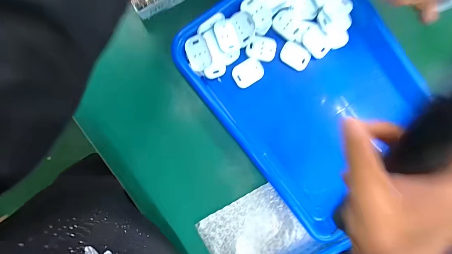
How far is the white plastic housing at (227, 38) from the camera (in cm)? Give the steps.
Edge pixels: (221, 20), (233, 51)
Physical span ≈ 4.1 cm
Span in pixels = √((233 - 221)² + (51 - 20)²) = 33 px
Focal length ≈ 240 px
Depth = focal length · physical span / span in pixels = 240 · 4.1 / 33 = 29.8 cm
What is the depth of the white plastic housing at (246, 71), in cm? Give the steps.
Edge pixels: (234, 81), (262, 64)
Physical span ≈ 4.2 cm
Span in pixels = √((262 - 234)² + (81 - 64)²) = 33 px
Depth = focal length · physical span / span in pixels = 240 · 4.2 / 33 = 30.5 cm
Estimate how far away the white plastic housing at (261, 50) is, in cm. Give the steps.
Edge pixels: (245, 48), (276, 48)
Physical span ≈ 4.0 cm
Span in pixels = 276 - 245 = 31 px
Depth = focal length · physical span / span in pixels = 240 · 4.0 / 31 = 31.0 cm
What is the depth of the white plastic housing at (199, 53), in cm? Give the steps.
Edge pixels: (189, 37), (202, 72)
Physical span ≈ 4.4 cm
Span in pixels = √((202 - 189)² + (72 - 37)²) = 37 px
Depth = focal length · physical span / span in pixels = 240 · 4.4 / 37 = 28.5 cm
